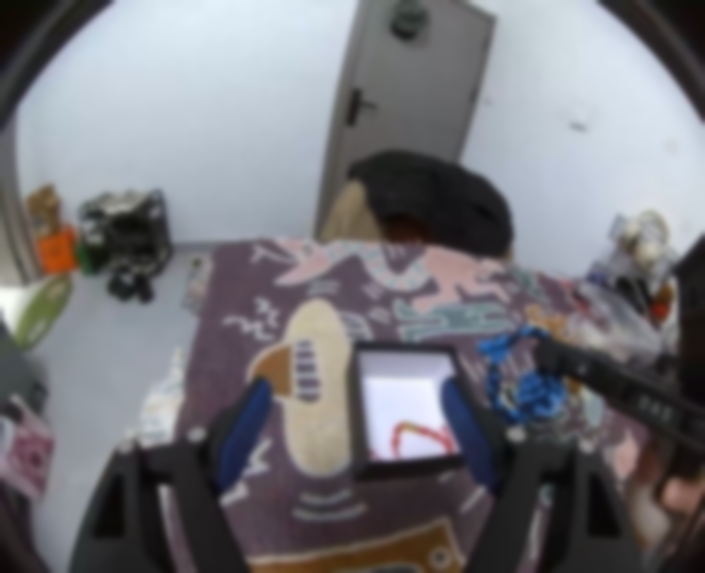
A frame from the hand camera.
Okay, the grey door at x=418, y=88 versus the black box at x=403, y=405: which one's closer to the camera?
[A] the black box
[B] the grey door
[A]
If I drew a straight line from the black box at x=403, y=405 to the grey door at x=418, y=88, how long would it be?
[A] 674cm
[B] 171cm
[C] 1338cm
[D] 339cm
[B]
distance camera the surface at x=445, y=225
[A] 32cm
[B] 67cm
[B]
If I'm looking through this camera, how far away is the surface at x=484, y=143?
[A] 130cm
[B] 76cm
[A]
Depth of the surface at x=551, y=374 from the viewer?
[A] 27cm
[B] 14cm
[B]
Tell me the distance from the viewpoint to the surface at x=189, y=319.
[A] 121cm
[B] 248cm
[A]
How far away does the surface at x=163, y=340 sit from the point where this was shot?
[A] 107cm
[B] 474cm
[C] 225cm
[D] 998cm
[A]
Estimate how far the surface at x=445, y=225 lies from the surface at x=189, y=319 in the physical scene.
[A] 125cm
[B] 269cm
[A]
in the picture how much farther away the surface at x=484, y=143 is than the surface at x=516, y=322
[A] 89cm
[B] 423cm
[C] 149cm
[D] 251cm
[A]
